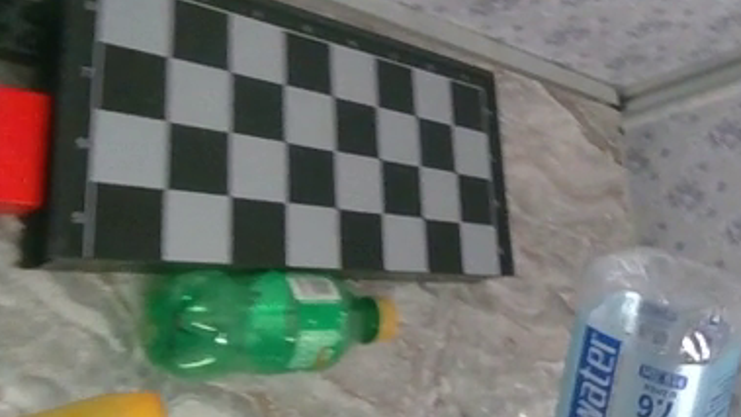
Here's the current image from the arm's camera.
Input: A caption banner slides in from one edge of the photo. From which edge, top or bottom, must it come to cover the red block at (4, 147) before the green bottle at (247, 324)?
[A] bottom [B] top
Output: [B] top
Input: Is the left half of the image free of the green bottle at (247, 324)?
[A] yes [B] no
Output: [B] no
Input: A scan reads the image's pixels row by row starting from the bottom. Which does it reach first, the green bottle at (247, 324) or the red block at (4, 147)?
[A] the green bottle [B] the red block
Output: [A] the green bottle
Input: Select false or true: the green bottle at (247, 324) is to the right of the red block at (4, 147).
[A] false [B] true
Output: [B] true
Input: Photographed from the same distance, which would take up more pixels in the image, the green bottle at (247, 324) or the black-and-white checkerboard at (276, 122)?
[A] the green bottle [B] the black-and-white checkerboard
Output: [B] the black-and-white checkerboard
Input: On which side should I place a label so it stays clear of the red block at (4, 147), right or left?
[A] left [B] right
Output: [B] right
